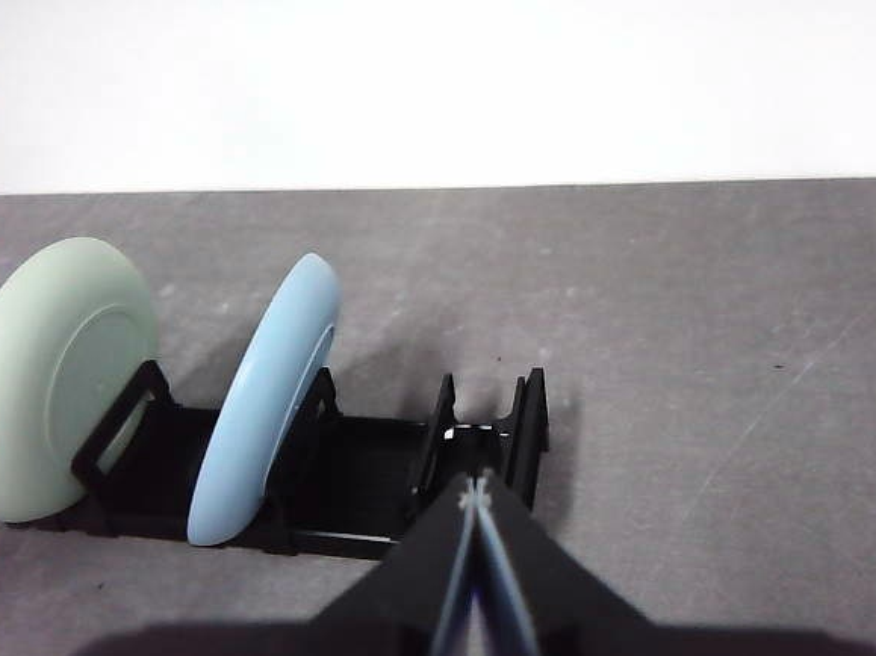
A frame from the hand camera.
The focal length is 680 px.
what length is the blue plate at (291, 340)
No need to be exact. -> 18 cm
